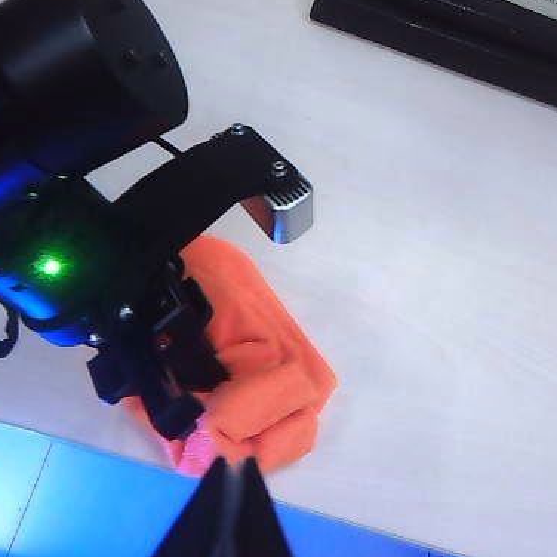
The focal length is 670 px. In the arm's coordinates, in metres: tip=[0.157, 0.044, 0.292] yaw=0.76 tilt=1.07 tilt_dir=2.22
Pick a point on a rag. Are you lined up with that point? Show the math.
Rag: pixel (259, 368)
Spot straight below the gripper: (172, 544)
Error right in the image ≈ 0.035 m
Error up in the image ≈ 0.081 m
Image right, in the arm's axes = (cos(yaw), sin(yaw)) = (cos(0.76), sin(0.76)) = (0.725, 0.689)
Image up, in the arm's axes = (-sin(yaw), cos(yaw)) = (-0.689, 0.725)
Move = error right * image right + error up * image up = 0.035 * (0.725, 0.689) + 0.081 * (-0.689, 0.725) = (-0.030, 0.083) m
Target = tip + move = (0.157, 0.044) + (-0.030, 0.083) = (0.127, 0.127) m
Distance to move = sqrt((-0.030)^2 + 0.083^2) = 0.088 m
Lined up (within 0.02 m)? 0.088 >= 0.02, so no
